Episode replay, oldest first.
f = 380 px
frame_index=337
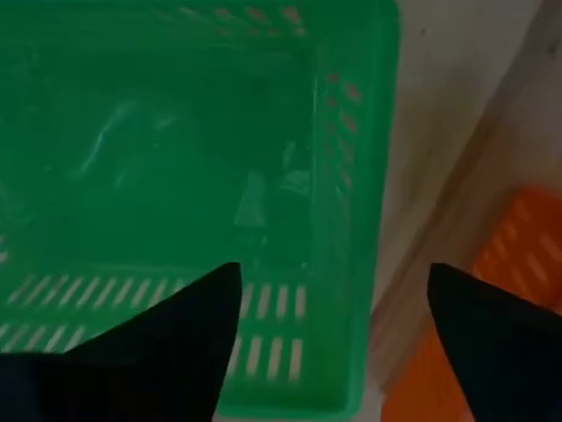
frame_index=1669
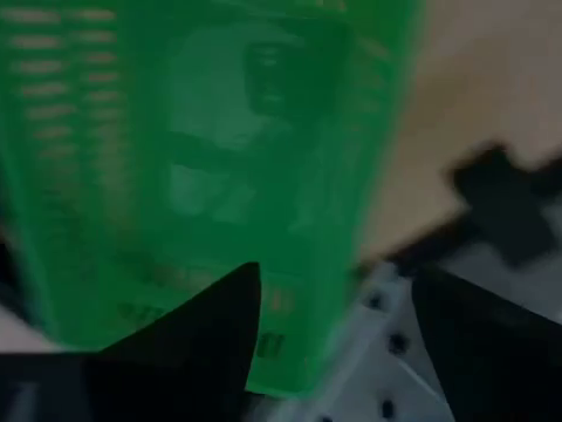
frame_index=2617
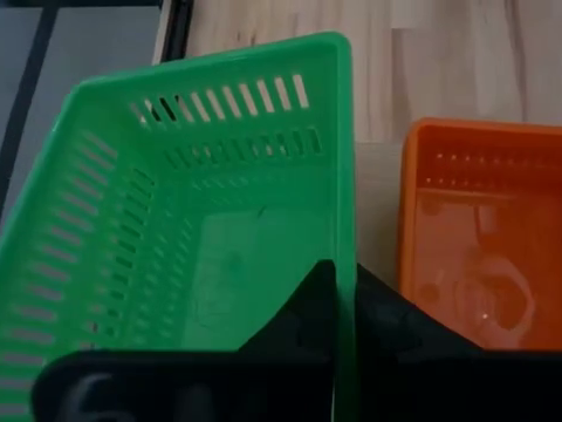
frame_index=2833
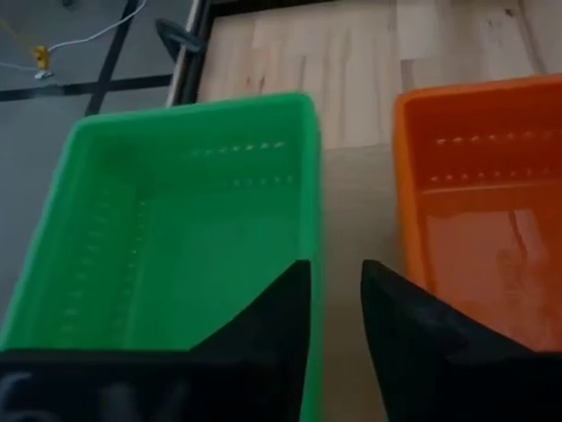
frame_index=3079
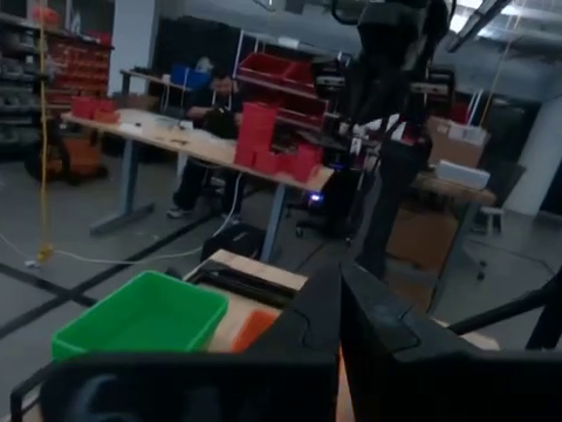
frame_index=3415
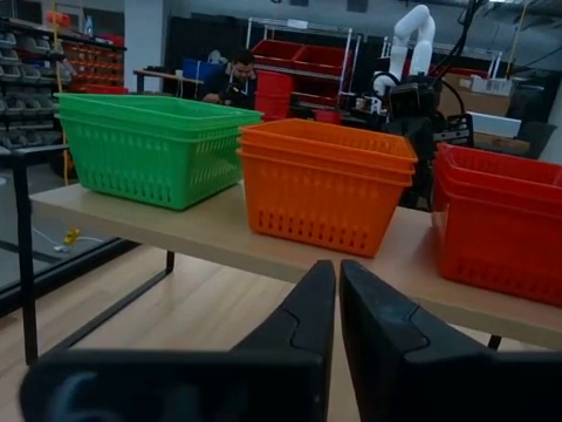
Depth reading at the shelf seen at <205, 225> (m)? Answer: 0.272
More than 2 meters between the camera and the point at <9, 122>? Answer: Yes
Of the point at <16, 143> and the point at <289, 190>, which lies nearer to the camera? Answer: point at <289, 190>
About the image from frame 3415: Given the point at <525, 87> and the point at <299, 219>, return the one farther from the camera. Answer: point at <525, 87>
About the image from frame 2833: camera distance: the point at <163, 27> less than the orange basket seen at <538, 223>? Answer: No
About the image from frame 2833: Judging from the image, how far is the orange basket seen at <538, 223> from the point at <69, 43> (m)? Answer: 2.486
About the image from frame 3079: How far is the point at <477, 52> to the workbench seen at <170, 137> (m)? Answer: 3.966
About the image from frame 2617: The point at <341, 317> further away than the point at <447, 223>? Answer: No
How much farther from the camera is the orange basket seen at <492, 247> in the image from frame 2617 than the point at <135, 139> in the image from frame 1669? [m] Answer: 0.036
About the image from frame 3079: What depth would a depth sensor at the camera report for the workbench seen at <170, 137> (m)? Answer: 2.763
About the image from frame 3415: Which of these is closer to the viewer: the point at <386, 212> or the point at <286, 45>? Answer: point at <386, 212>
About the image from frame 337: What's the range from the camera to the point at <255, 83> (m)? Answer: 0.125
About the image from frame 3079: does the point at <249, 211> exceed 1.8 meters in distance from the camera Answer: Yes
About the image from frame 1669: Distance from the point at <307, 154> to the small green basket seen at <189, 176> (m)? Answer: 0.059
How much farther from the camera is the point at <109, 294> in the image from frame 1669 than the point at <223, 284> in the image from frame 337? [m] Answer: 0.117
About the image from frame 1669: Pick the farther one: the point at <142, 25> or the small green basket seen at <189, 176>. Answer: small green basket seen at <189, 176>
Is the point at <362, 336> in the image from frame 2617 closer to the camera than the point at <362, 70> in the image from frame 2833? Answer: Yes
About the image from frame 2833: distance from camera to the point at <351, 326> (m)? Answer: 0.178
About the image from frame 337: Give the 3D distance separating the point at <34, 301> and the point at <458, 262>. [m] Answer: 0.189
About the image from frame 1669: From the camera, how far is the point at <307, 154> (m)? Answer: 0.168
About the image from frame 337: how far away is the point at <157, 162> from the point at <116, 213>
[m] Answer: 0.032
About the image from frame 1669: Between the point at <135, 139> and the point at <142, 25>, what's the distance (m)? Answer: 0.049
